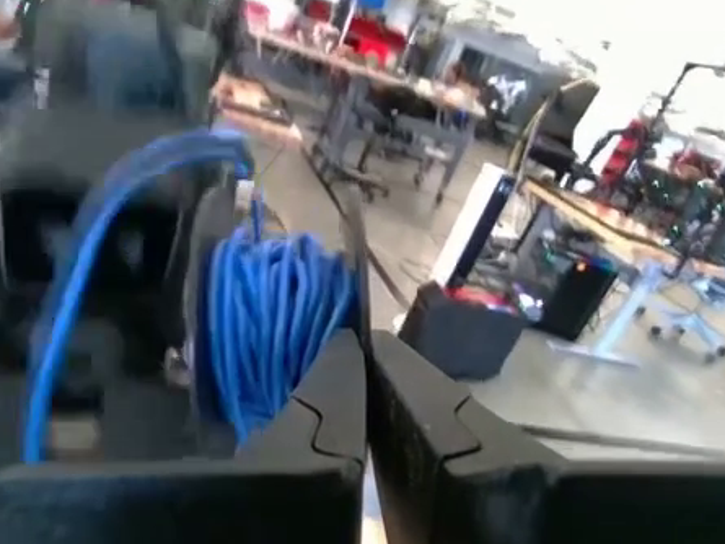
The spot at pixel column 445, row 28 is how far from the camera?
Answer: Approximately 5.10 m.
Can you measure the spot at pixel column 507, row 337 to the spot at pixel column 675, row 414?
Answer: Approximately 1.33 m.
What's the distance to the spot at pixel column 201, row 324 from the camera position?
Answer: Approximately 0.11 m.
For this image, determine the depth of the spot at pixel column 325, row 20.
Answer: Approximately 4.84 m.
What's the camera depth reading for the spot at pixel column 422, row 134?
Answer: Approximately 5.17 m.
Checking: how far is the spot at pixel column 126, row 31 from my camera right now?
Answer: Approximately 0.17 m.
